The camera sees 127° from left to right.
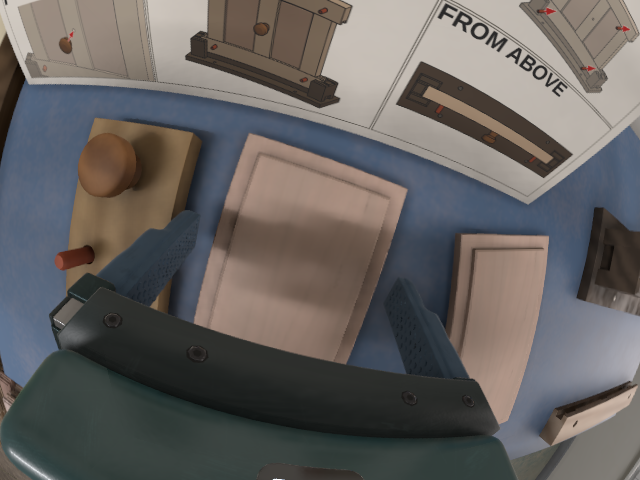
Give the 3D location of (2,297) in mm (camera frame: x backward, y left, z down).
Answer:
(-139, 283, 51)

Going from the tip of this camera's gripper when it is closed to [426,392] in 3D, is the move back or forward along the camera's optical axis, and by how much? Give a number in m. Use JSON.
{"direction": "back", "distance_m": 0.088}

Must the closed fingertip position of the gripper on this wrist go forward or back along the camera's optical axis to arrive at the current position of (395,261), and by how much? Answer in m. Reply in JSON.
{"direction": "forward", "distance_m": 0.028}

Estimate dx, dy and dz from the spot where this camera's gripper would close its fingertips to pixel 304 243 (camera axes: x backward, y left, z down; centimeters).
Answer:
(-0.5, -0.3, -1.0)

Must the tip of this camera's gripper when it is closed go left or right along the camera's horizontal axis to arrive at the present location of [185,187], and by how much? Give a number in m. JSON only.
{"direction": "left", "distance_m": 0.065}

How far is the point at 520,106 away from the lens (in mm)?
117

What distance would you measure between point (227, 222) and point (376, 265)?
8.9cm

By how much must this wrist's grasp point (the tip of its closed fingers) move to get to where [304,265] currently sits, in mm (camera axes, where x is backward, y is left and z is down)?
(-6, -3, 2)

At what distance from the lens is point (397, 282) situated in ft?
0.509

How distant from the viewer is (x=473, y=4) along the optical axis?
79 millimetres

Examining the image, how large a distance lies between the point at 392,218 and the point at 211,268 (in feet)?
0.358

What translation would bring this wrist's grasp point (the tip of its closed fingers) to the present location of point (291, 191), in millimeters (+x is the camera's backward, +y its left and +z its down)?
(-2, 3, -38)

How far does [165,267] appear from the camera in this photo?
104 millimetres

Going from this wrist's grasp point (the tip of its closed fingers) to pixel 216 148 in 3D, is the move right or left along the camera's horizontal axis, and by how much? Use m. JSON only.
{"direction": "left", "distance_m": 0.050}

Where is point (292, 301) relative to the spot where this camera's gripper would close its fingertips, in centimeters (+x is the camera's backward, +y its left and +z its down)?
(-0.7, 0.4, 2.3)

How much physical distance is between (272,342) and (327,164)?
0.107m

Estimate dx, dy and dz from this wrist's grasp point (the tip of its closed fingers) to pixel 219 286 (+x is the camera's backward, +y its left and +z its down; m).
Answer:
(-0.002, 0.044, 0.014)

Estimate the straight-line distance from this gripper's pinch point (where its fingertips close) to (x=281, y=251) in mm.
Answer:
11

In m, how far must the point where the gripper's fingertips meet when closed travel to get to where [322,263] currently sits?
0.015

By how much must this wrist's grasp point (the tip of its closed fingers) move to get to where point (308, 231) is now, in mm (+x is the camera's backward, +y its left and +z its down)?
(-5, -6, -17)
